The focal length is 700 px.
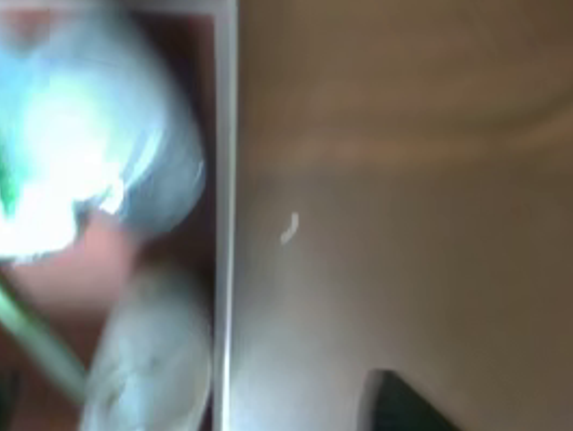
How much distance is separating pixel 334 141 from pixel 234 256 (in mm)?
74

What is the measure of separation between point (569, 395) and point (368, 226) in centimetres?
13.0

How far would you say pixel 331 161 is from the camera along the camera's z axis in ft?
1.135

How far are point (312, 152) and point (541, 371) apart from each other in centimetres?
15.6

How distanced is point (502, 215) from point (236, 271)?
13.1cm

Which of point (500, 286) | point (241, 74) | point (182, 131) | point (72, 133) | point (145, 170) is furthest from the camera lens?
point (500, 286)

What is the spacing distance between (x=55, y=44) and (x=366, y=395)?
9.44 inches

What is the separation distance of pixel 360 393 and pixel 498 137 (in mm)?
142

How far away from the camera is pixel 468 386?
37.0 centimetres

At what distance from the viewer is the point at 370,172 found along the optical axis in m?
0.348

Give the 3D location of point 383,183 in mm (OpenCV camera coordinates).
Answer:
(45, -16, 350)

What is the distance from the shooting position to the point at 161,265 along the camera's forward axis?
0.342 metres

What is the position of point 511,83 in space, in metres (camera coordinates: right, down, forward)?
(0.105, -0.063, 0.347)

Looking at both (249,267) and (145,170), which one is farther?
(249,267)

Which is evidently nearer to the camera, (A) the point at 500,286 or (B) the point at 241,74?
(B) the point at 241,74

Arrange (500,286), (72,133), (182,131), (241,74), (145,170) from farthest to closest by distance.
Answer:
1. (500,286)
2. (241,74)
3. (182,131)
4. (145,170)
5. (72,133)

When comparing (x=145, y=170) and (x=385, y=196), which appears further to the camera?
(x=385, y=196)

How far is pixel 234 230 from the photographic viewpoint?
0.347 metres

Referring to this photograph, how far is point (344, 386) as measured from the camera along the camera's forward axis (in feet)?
1.196

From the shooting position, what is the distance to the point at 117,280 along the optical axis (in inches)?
13.47

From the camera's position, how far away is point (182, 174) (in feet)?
0.774

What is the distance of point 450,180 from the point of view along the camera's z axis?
0.352 metres

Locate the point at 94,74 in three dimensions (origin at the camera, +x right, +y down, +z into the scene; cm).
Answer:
(-5.7, -4.2, 20.0)
